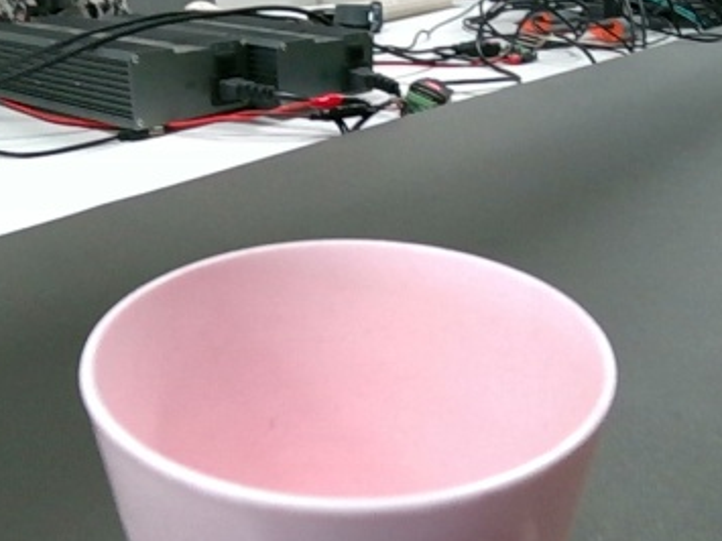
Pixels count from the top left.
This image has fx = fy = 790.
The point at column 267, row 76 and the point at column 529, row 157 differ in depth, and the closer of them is the point at column 529, row 157.
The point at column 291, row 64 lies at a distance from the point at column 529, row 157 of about 0.215 m.
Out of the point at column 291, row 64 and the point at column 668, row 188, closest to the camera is the point at column 668, row 188.
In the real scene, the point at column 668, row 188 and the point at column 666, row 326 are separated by 0.194 m, point to point.
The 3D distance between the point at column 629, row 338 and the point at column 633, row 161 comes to 0.261 m.
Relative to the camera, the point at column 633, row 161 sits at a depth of 0.522 m.
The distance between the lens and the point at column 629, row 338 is 0.292 m.
